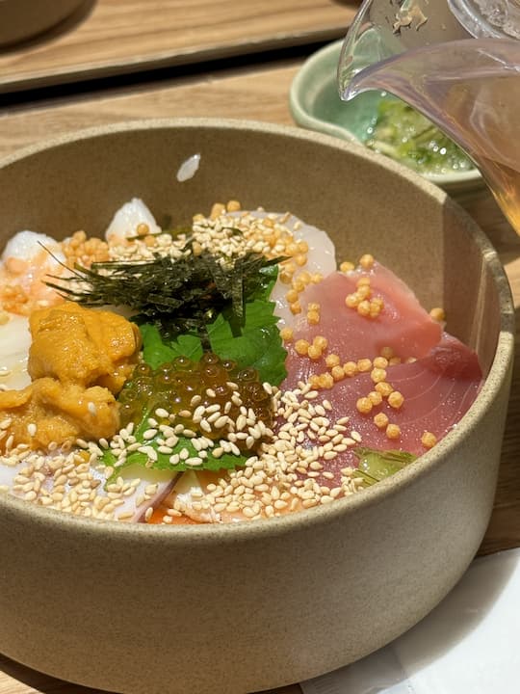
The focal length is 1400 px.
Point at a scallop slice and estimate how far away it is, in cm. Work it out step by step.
Position in the image: (314, 257)
Edges: (291, 326), (299, 218)
Apparent span = √((299 - 291)² + (326 - 218)²) = 108 px
True span ≈ 3.2 cm
Distance from the camera = focal length · true span / apparent span = 1400 · 3.2 / 108 = 41.5 cm
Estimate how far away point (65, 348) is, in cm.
35.5
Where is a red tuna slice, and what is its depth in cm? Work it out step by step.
Position in the image: (421, 403)
Edges: (305, 443), (479, 366)
Apparent span = √((479 - 305)² + (443 - 366)²) = 190 px
True span ≈ 5.1 cm
Distance from the camera = focal length · true span / apparent span = 1400 · 5.1 / 190 = 37.6 cm
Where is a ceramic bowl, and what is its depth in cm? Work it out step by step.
Position in the image: (352, 114)
Edges: (297, 75), (474, 193)
Apparent span = √((474 - 297)² + (193 - 75)²) = 213 px
True span ≈ 7.5 cm
Distance from the camera = focal length · true span / apparent span = 1400 · 7.5 / 213 = 49.3 cm
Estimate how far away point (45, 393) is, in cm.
35.3
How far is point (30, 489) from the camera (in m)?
0.352
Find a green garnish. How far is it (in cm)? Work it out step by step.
Position in the image: (173, 287)
Edges: (48, 285), (272, 285)
Apparent span = 272 - 48 = 224 px
True span ≈ 6.3 cm
Distance from the camera = focal length · true span / apparent span = 1400 · 6.3 / 224 = 39.4 cm
